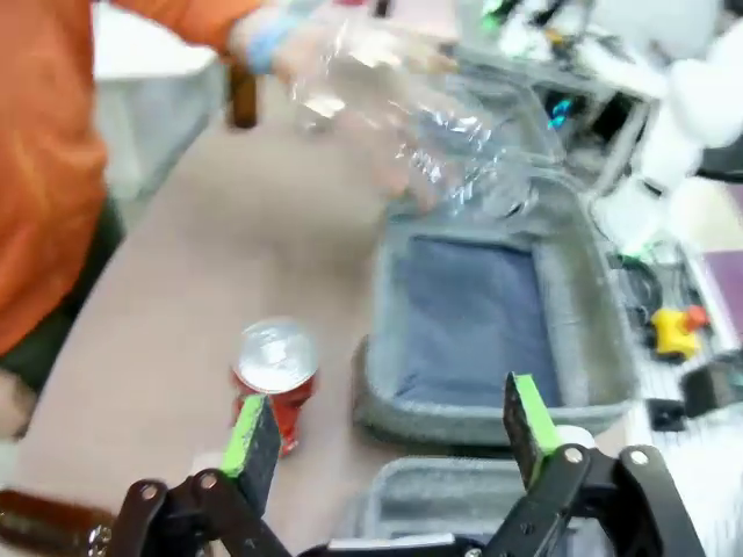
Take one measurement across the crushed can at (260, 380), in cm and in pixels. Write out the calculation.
Real size ≈ 5.1 cm
Endpoints: (232, 373), (311, 394)
Apparent size = √((311 - 232)² + (394 - 373)²) = 82 px
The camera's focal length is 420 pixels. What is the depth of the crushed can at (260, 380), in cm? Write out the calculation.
Depth = focal length × real size / apparent size = 420 × 5.1 / 82 = 26.1 cm
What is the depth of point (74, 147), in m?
0.360
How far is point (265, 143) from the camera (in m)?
0.611
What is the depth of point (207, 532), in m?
0.089
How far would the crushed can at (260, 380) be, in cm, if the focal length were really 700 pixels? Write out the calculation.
Depth = focal length × real size / apparent size = 700 × 5.1 / 82 = 43.5 cm
